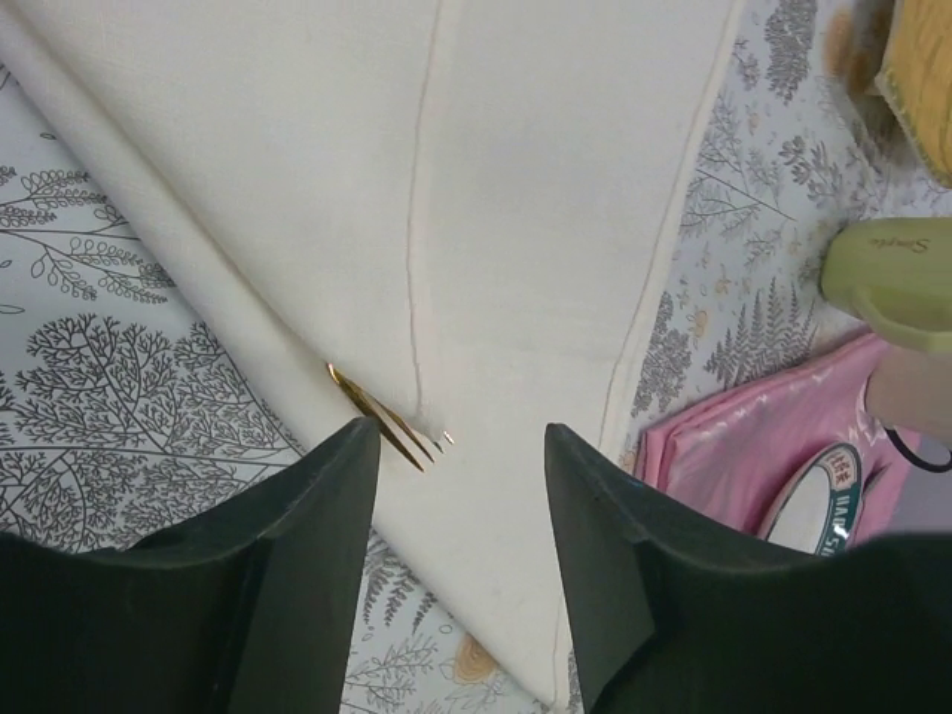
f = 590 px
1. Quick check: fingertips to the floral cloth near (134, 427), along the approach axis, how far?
Approx. 17mm.
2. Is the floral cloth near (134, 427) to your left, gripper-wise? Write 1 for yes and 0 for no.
1
